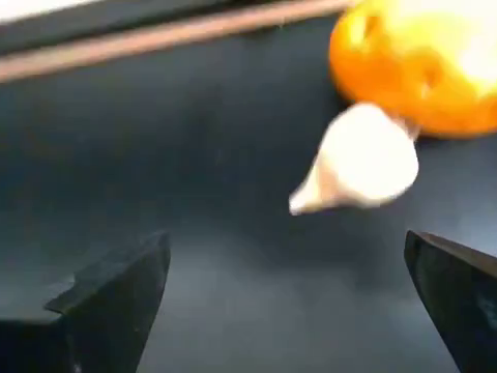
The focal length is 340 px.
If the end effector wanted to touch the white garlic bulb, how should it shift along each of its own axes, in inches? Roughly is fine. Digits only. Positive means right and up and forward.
+1, +1, +2
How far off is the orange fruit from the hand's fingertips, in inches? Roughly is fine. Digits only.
4
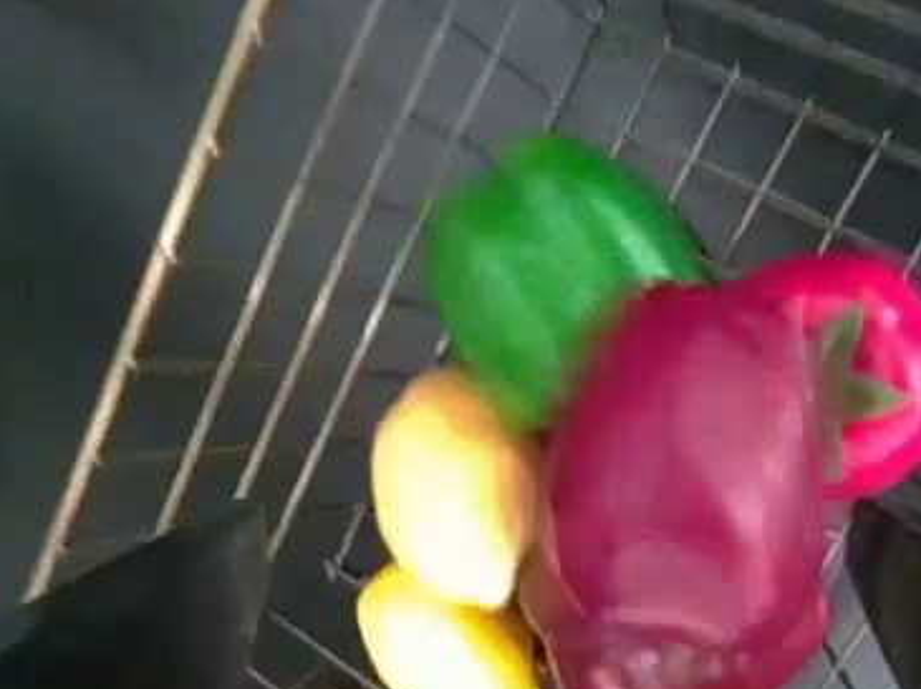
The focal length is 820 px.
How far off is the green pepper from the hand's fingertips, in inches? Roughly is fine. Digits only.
5
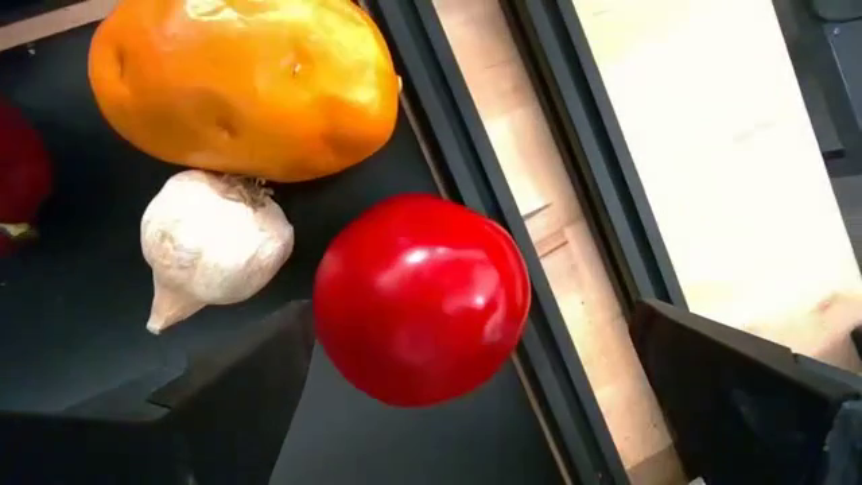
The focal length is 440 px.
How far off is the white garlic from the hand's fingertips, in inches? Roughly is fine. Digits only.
3
